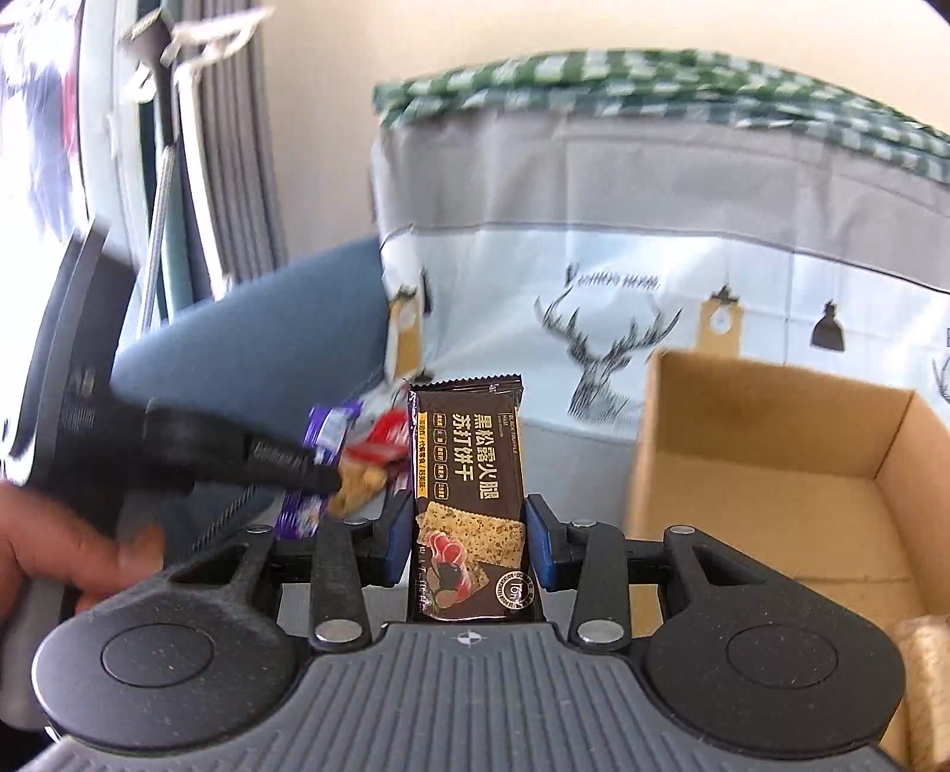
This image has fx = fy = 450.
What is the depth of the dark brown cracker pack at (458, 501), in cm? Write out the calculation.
Real span ≈ 3.2 cm
Endpoints: (416, 505), (524, 497)
Span in the image = √((524 − 416)² + (505 − 497)²) = 108 px
Depth = focal length × real span ÷ span in the image = 450 × 3.2 ÷ 108 = 13.3 cm
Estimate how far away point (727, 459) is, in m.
0.36
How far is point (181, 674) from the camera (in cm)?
4.0
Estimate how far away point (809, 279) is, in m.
0.44
